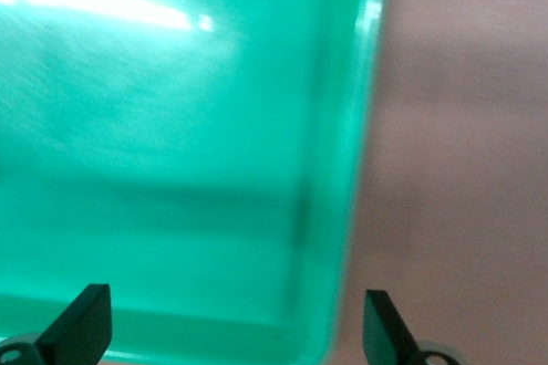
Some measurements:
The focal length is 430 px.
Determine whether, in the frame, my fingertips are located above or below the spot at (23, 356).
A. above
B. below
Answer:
A. above
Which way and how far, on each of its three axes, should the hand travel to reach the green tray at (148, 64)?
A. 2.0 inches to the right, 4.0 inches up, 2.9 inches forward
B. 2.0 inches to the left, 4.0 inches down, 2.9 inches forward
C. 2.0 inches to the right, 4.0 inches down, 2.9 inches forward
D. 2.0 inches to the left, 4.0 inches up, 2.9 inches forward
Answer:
D. 2.0 inches to the left, 4.0 inches up, 2.9 inches forward
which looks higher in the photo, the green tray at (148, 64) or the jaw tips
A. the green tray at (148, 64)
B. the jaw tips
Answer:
A. the green tray at (148, 64)
